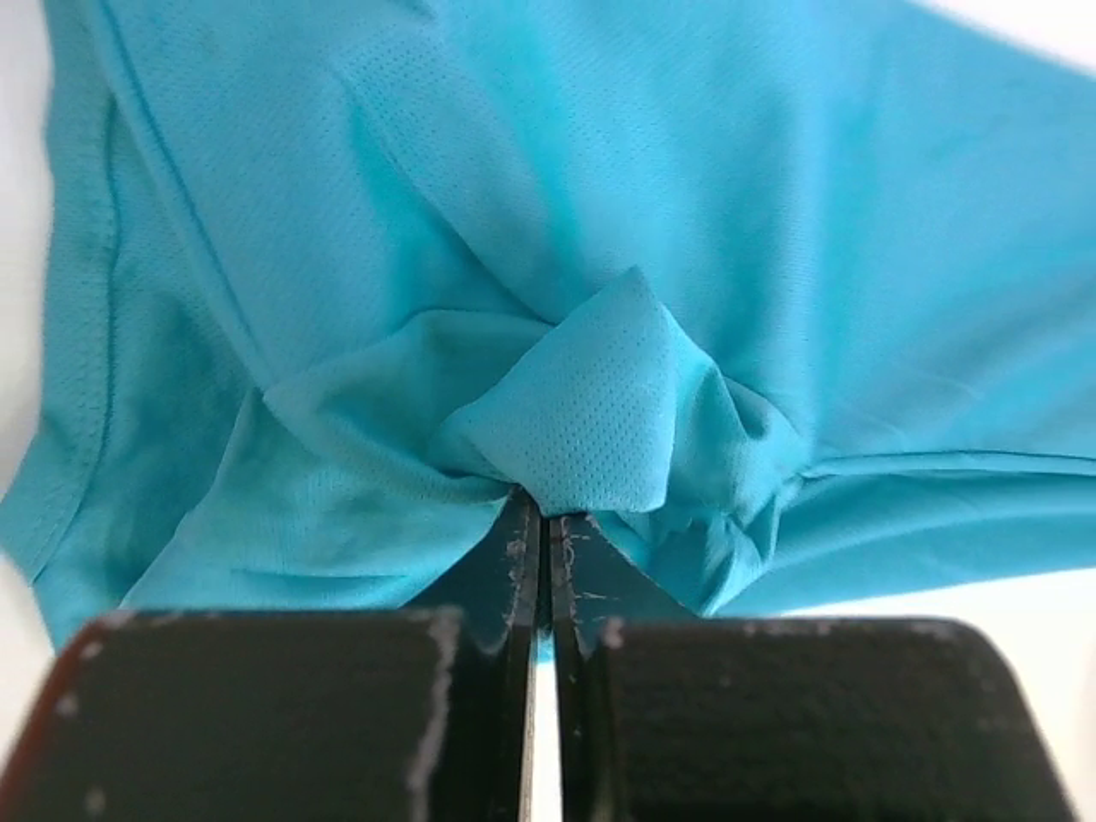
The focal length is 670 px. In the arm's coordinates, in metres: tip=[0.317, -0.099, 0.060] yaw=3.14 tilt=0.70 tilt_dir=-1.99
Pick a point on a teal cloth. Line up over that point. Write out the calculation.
Teal cloth: pixel (728, 274)
Where the gripper would land: (495, 426)
Error right in the picture ≈ 0.077 m
Error up in the picture ≈ 0.040 m
Picture right, in the arm's axes = (cos(yaw), sin(yaw)) = (cos(3.14), sin(3.14)) = (-1.000, 0.002)
Picture up, in the arm's axes = (-sin(yaw), cos(yaw)) = (-0.002, -1.000)
Move = error right * picture right + error up * picture up = 0.077 * (-1.000, 0.002) + 0.040 * (-0.002, -1.000) = (-0.077, -0.040) m
New position = tip + move = (0.317, -0.099) + (-0.077, -0.040) = (0.240, -0.139) m
Length of the move = sqrt((-0.077)^2 + (-0.040)^2) = 0.087 m
Already lined up (within 0.02 m)? 0.087 >= 0.02, so no
